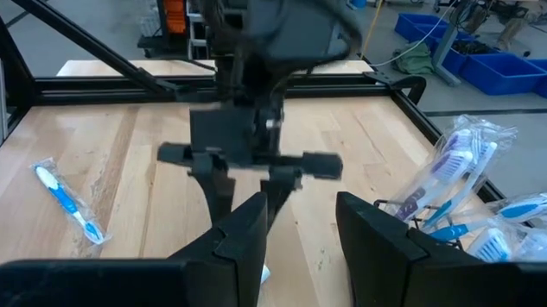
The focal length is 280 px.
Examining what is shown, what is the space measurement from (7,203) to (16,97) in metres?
0.232

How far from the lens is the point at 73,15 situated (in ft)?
9.438

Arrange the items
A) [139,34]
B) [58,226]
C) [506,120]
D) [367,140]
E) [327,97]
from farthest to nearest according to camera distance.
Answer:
1. [139,34]
2. [506,120]
3. [327,97]
4. [367,140]
5. [58,226]

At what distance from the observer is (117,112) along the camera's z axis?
0.508m

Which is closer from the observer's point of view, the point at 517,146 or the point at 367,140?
the point at 367,140

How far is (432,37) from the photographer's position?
9.130 feet

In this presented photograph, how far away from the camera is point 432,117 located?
212.5 cm

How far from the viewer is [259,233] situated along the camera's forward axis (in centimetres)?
8.3

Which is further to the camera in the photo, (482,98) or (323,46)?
(482,98)

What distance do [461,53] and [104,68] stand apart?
310.8 cm

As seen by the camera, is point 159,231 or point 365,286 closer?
point 365,286

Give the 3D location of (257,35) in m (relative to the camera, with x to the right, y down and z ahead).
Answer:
(-0.010, -0.079, 0.186)

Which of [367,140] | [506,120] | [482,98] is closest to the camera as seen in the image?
[367,140]

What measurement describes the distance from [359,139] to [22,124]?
1.903 ft

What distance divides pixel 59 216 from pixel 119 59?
275 millimetres

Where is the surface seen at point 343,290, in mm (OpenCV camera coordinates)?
(78, 153, 309)

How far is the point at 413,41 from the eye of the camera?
3.101 m

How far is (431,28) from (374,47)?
0.669 metres

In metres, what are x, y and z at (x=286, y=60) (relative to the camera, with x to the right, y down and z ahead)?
(0.009, -0.063, 0.188)

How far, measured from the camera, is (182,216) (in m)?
0.361

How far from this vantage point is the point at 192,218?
0.360 m

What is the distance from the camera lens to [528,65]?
2492mm

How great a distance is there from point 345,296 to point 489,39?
3583mm
